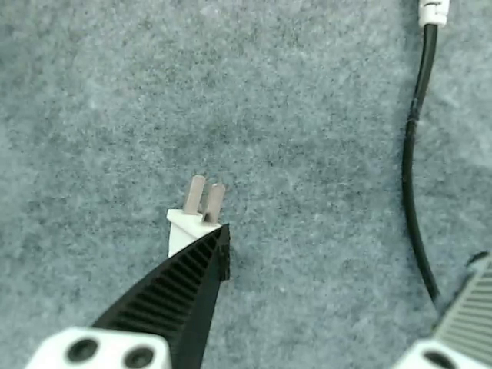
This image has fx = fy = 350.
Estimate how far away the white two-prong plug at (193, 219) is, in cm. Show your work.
True span ≈ 3.3 cm
Opposite edges: (167, 253), (220, 184)
Apparent span = sqrt((220 - 167)^2 + (253 - 184)^2) = 87 px
Depth = focal length * true span / apparent span = 350 * 3.3 / 87 = 13.3 cm
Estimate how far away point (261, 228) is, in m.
0.13
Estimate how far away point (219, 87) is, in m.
0.14
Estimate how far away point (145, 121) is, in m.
0.14
